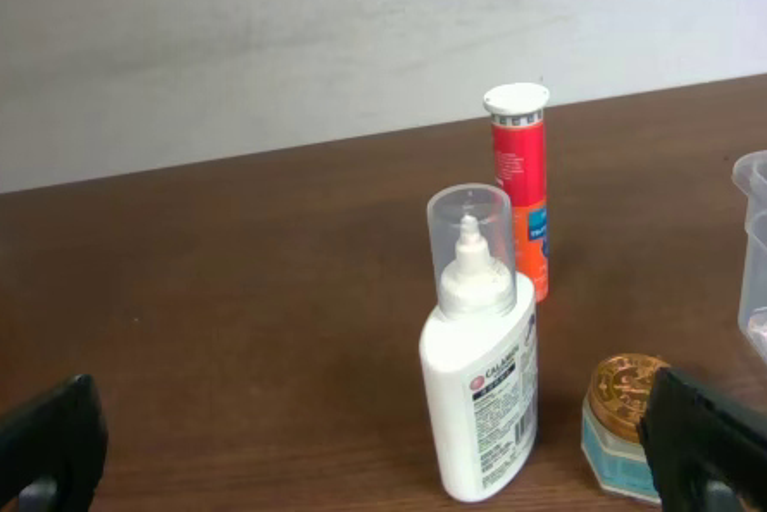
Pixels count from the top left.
> how far is the white squeeze bottle in front of gripper along the direction its pointing
Roughly is fine.
9 cm from the fingertips.
> Along the viewing direction, how far away is the white cap? Roughly is fine.
It's roughly 29 cm from the lens.
> Say the move that gets the fingers lined up with the small gold-lidded jar. Roughly is fine.
Slide 10 cm to the right and 10 cm down.
> Exercise: find the lateral displacement from the fingertips to the white squeeze bottle. Roughly is fine.
Best guess: 4 cm to the right.
> distance left right from fingers to the white cap? Roughly is fine.
Looks like 7 cm to the right.
